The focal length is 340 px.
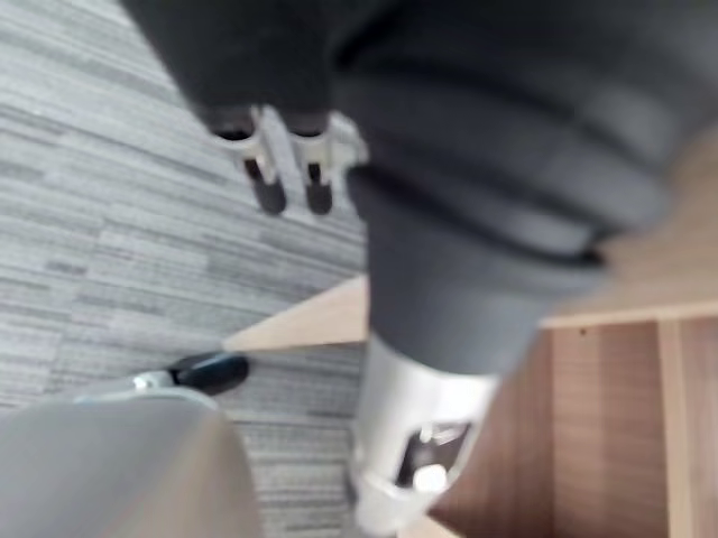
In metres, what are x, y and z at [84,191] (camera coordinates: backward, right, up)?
(-0.525, -0.435, 0.127)

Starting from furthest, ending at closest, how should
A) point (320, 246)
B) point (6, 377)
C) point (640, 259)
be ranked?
point (320, 246) → point (6, 377) → point (640, 259)

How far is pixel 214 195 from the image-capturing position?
0.603 m

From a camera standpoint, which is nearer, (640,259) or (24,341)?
(640,259)

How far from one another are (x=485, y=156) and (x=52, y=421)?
0.654 feet

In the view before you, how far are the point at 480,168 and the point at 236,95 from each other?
4.7 cm

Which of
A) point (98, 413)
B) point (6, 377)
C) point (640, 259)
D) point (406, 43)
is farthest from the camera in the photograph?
point (6, 377)

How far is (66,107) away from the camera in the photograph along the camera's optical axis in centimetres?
53.5

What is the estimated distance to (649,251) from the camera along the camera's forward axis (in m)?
0.079

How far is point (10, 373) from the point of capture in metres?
0.451

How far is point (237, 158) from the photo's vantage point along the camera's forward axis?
112 millimetres

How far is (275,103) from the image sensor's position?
64 millimetres

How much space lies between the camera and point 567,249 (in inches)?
2.73

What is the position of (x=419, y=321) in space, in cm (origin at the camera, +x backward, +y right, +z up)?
(-8.8, 1.3, -1.2)

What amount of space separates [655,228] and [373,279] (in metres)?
0.066

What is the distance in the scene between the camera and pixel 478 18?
5.3 cm

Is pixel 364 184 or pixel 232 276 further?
pixel 232 276

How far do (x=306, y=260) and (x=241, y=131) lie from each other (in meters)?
0.573

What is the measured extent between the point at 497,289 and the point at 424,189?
1.05 inches

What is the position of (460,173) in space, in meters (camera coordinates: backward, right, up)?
(-0.065, 0.018, 0.019)

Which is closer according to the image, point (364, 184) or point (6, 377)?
point (364, 184)

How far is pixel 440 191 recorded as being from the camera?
0.068 m

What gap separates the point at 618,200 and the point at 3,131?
753 mm
